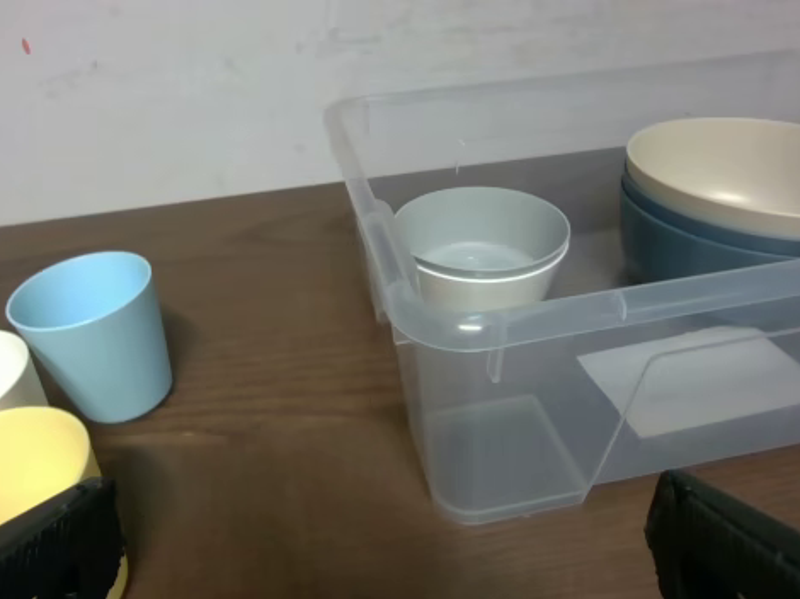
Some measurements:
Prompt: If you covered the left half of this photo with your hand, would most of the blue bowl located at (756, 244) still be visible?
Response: yes

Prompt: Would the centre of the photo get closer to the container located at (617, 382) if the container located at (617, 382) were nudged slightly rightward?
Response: no

